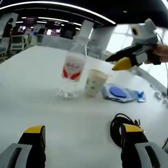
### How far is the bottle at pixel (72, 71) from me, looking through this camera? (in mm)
From where the picture was taken, the bottle at pixel (72, 71) is about 206 mm away.

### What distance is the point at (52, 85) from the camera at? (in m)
In camera coordinates, the point at (52, 85) has a depth of 0.277 m.

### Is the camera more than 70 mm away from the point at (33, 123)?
Yes

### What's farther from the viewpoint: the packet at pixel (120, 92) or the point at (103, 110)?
As for the packet at pixel (120, 92) and the point at (103, 110), the farther away is the packet at pixel (120, 92).

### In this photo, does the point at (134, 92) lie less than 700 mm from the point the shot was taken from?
Yes

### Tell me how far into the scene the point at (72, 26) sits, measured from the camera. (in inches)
Seen from the camera, the point at (72, 26) lies at a depth of 87.2 in.

